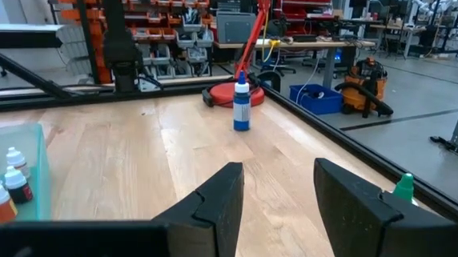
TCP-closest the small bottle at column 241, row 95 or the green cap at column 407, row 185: the green cap
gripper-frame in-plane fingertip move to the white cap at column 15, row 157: 32.9 cm left, 10.7 cm down
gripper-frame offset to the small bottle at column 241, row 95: 3.6 cm left, 7.1 cm down, 39.4 cm forward
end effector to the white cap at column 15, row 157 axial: 20.8 cm
